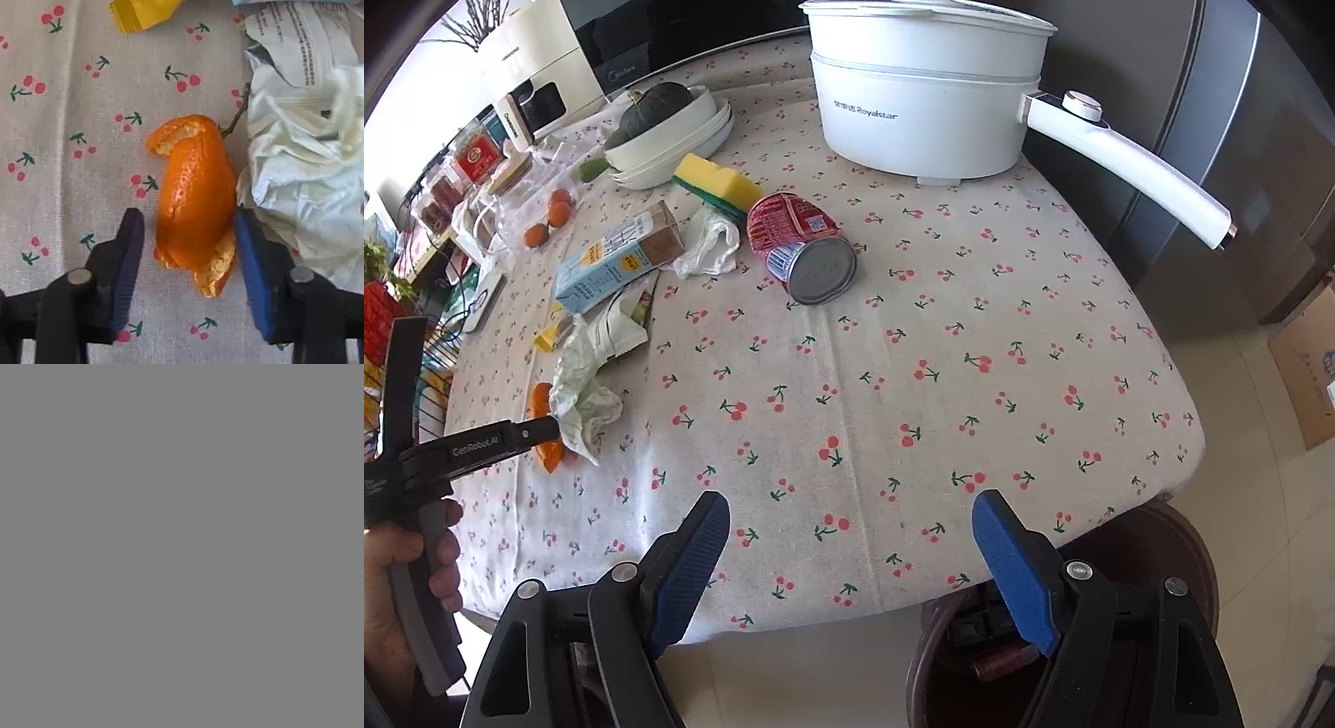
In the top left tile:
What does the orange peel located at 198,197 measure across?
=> 3.1cm
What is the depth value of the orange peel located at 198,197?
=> 11.1cm
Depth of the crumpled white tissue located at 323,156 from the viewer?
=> 11.0cm
